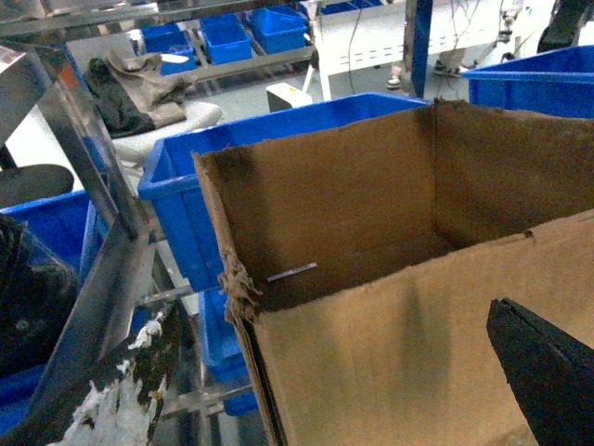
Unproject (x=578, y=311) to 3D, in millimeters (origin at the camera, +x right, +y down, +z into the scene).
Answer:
(157, 47, 216)

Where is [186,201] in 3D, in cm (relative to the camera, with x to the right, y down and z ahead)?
(-14.7, -3.6, 45.9)

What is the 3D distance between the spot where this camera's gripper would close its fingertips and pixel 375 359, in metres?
0.097

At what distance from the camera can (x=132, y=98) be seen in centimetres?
122.8

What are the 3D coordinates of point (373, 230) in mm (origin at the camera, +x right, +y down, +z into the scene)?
(91, 1, 512)

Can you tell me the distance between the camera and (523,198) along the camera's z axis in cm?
37.9

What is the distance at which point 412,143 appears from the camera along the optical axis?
1.567 feet

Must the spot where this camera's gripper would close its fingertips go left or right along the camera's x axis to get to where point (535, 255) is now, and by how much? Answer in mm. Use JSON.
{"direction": "right", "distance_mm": 106}

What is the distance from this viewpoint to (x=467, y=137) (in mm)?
432

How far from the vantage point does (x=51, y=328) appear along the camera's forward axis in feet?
1.793

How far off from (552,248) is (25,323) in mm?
626

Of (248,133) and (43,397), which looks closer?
(43,397)

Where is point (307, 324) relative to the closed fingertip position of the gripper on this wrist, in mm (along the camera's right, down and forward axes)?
(-8, 18, 63)

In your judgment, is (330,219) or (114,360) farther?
(330,219)

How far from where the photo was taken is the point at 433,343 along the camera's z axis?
0.192 m

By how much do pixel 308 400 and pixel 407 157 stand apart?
373 mm

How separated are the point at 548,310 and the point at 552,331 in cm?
14.9

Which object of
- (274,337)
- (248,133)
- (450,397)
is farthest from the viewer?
(248,133)

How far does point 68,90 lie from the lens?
2.001 ft

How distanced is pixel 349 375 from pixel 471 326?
0.069 m

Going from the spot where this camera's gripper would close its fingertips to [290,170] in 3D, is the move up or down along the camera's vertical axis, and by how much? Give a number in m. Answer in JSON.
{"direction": "up", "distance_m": 0.093}

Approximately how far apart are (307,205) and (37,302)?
0.421 metres

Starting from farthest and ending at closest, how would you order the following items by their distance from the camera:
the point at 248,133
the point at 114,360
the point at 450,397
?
the point at 248,133 > the point at 450,397 > the point at 114,360

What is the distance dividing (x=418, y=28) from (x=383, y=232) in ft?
1.585

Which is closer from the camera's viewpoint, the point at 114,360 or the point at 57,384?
the point at 114,360

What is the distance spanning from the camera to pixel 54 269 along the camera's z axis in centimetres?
58.9

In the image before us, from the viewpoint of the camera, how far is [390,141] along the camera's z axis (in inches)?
18.39
